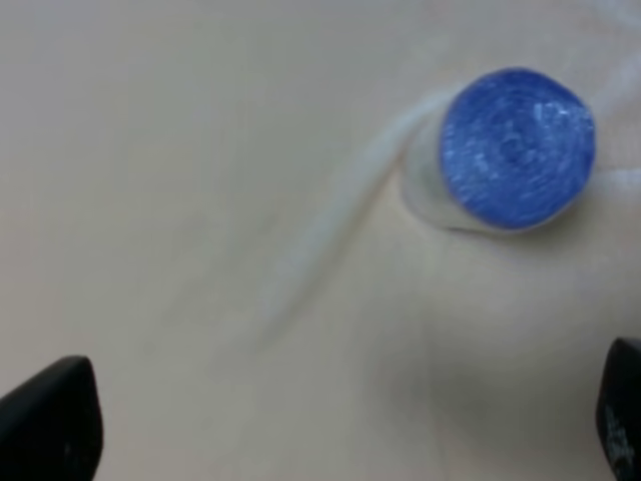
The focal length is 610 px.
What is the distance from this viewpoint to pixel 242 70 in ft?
1.069

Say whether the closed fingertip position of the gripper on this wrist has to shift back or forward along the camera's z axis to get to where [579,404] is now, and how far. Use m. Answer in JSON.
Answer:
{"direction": "back", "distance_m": 0.023}

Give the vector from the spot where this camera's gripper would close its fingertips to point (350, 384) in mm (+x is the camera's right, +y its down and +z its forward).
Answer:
(10, 47, 213)

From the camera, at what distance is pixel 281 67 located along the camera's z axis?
329 millimetres

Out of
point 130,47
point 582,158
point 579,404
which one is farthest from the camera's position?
point 130,47

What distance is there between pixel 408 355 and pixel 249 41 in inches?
7.52

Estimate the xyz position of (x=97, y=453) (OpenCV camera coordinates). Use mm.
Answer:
(-34, 31, 92)

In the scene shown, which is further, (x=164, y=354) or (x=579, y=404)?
(x=164, y=354)

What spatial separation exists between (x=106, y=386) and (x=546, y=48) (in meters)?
0.300

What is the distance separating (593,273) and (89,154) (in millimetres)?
280

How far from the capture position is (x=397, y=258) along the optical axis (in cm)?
33.9

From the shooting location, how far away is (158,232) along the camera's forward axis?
32.3 cm

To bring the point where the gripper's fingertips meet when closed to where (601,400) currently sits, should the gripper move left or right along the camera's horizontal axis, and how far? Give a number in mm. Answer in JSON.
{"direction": "right", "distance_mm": 42}

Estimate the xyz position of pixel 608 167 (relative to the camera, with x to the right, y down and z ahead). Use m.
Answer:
(0.156, -0.042, 0.338)

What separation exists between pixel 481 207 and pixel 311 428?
0.561 feet

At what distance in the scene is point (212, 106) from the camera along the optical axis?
0.324 metres

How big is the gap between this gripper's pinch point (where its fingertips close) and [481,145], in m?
0.132

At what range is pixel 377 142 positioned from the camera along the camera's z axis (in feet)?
1.095

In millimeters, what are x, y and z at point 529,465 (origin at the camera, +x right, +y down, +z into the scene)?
(112, 122, 337)

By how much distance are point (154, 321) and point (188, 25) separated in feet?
0.514

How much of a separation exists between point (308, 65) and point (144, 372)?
251 millimetres

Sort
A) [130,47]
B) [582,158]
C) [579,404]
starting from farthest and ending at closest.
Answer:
[130,47] > [582,158] > [579,404]

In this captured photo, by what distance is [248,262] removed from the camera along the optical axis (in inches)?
12.97

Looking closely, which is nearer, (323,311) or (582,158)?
(582,158)

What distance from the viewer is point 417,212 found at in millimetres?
340

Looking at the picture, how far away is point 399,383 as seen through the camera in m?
0.338
